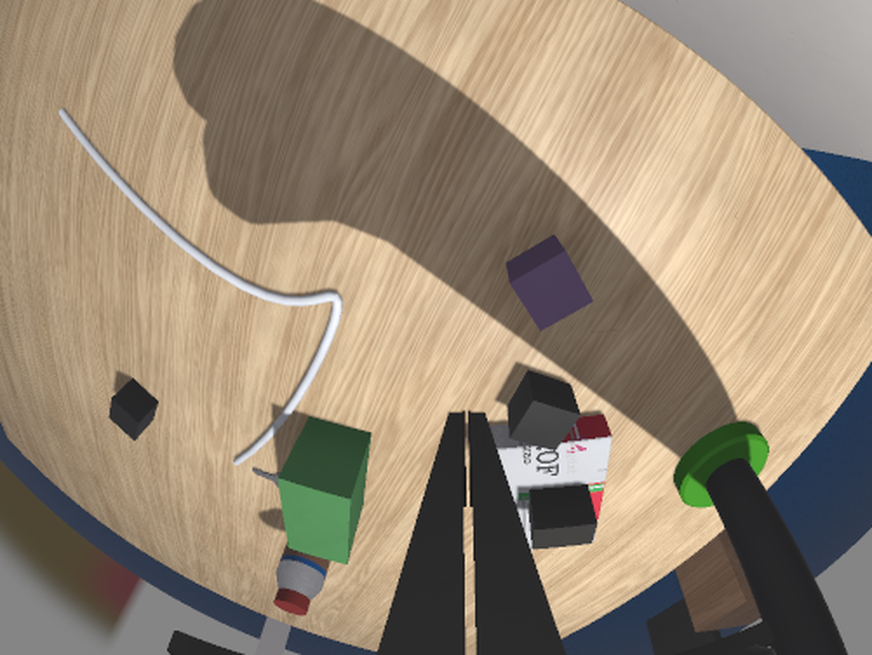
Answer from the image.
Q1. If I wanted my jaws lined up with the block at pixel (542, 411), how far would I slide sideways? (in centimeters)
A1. Approximately 4.4 cm to the right.

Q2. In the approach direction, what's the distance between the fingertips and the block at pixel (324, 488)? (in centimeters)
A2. Roughly 6.1 cm ahead of the tips.

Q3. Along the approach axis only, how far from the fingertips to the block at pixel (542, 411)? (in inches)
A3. 3.3 in or so.

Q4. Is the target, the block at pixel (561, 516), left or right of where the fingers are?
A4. My answer: right.

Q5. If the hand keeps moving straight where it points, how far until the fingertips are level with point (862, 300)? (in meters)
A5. 0.106 m or so.

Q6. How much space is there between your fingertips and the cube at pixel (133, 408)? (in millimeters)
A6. The cube at pixel (133, 408) is 322 mm away.

